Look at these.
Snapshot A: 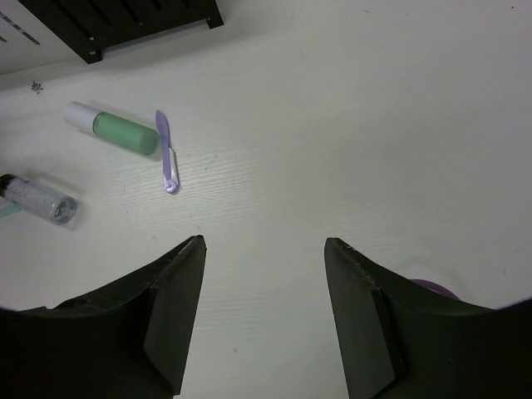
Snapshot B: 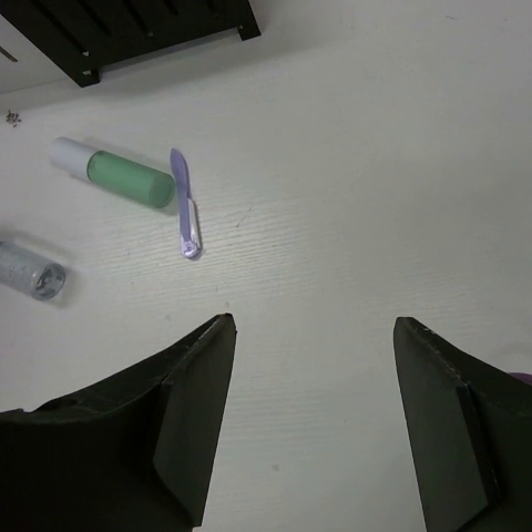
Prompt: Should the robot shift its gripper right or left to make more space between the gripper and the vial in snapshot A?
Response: right

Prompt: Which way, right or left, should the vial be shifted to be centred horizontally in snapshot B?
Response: right

